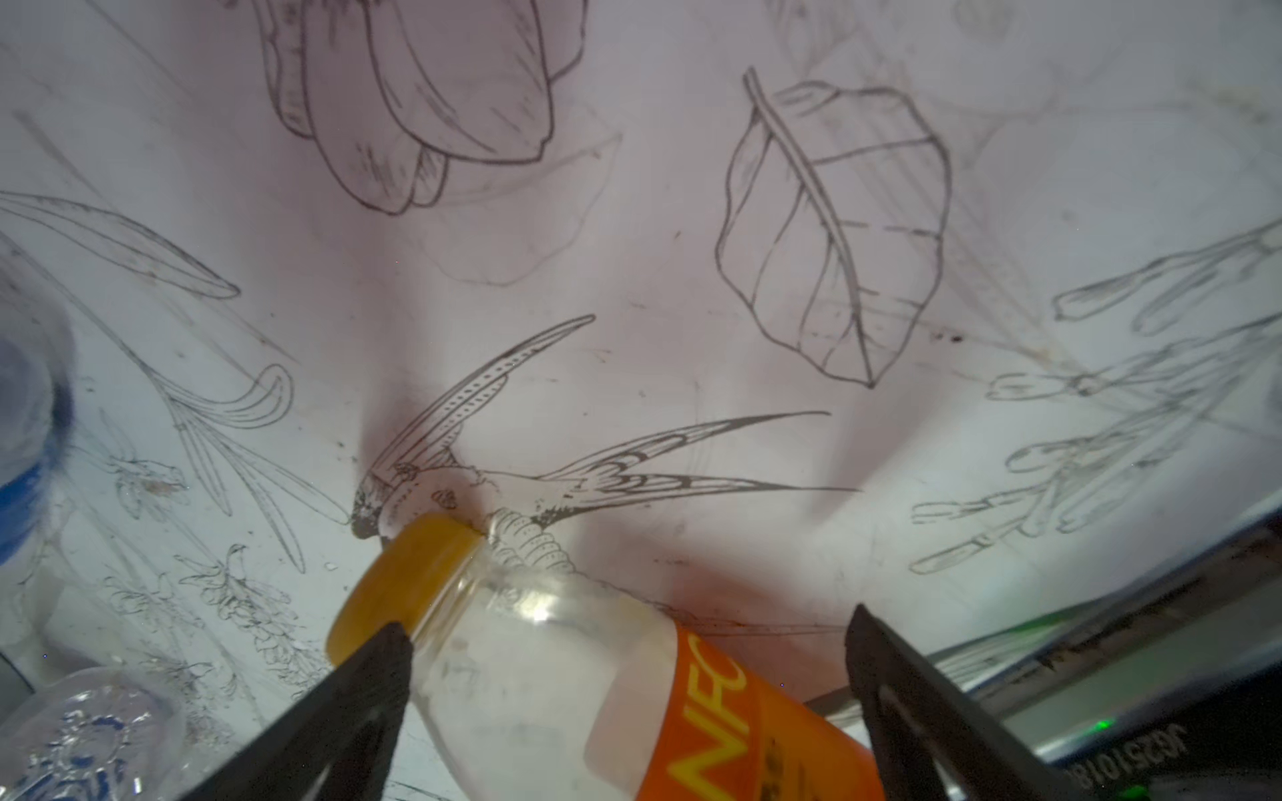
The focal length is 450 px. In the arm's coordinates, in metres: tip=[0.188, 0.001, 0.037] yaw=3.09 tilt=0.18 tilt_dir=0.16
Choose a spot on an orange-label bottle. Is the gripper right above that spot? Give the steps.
Orange-label bottle: pixel (745, 746)
Where the gripper would land: (653, 530)
Offset right in the image ~ 0.025 m
Offset up in the image ~ -0.018 m
Image right, in the arm's axes = (cos(yaw), sin(yaw)) = (cos(3.09), sin(3.09)) = (-0.999, 0.052)
Image up, in the arm's axes = (-sin(yaw), cos(yaw)) = (-0.052, -0.999)
Move = offset right * image right + offset up * image up = 0.025 * (-0.999, 0.052) + (-0.018) * (-0.052, -0.999) = (-0.024, 0.019) m
Goal = tip + move = (0.188, 0.001) + (-0.024, 0.019) = (0.164, 0.020) m
Length of the move = sqrt((-0.024)**2 + 0.019**2) = 0.031 m
Lined up (within 0.02 m)? 0.031 >= 0.02, so no
